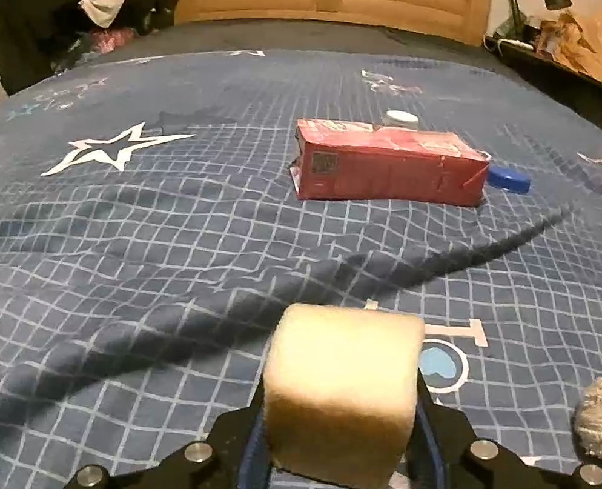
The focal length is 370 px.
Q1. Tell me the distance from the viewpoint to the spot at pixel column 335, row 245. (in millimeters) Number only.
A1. 190

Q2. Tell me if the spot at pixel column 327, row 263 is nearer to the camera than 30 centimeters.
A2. Yes.

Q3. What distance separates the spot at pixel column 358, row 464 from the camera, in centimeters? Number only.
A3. 8.7

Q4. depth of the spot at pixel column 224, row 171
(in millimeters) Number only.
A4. 256

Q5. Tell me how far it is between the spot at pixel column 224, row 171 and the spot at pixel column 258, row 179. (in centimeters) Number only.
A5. 2.9

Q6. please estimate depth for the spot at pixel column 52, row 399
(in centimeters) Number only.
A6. 9.8

